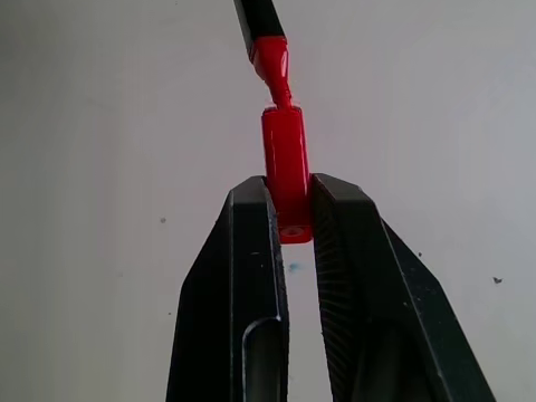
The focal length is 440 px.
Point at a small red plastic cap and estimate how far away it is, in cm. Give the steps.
Location: (281, 124)
Edges: (282, 108), (293, 242)
Span in the image = sqrt((293 - 282)**2 + (242 - 108)**2) = 134 px
True span ~ 3.1 cm
Depth = focal length * true span / span in the image = 440 * 3.1 / 134 = 10.2 cm
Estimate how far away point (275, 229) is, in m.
0.07
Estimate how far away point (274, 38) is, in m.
0.11
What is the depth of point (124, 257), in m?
0.17
